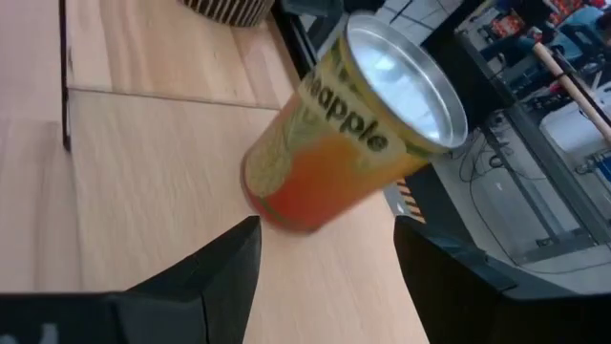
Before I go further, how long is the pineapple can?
4.5 inches.

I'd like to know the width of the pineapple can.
2.4 inches.

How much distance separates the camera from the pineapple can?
4.8 inches.

